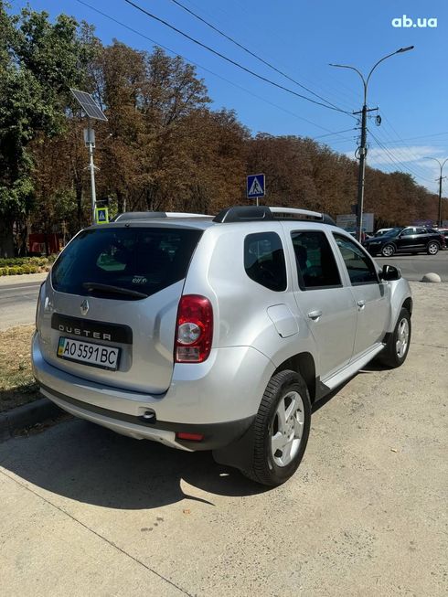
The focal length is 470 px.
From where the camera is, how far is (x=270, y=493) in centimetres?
297

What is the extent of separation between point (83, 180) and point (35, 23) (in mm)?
8606

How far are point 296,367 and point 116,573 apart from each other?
64.2 inches

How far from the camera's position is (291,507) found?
111 inches

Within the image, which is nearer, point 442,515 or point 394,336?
point 442,515

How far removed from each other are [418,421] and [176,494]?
2240 millimetres

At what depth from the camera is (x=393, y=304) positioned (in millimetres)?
5004

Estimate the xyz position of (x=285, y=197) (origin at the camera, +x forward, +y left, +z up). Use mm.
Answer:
(48562, -6405, 10533)

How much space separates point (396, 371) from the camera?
5.35m

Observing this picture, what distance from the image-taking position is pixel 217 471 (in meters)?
3.26

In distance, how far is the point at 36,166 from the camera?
2566 cm

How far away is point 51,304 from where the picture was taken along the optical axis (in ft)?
10.4

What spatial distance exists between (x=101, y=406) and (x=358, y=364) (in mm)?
2391

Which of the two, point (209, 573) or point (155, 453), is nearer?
point (209, 573)

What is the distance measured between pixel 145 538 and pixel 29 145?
26357 mm

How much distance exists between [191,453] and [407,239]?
26.5 metres

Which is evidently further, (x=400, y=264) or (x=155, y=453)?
(x=400, y=264)

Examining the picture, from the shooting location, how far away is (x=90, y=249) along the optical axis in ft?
10.5

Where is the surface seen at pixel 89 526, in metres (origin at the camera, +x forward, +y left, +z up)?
(2.65, 0.76, -1.29)

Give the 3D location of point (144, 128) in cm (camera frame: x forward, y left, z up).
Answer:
(2942, 497, 1069)

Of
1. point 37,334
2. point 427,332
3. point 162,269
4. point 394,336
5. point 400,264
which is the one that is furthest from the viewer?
point 400,264

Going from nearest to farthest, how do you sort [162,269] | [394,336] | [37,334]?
[162,269], [37,334], [394,336]

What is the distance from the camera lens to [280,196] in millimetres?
48156
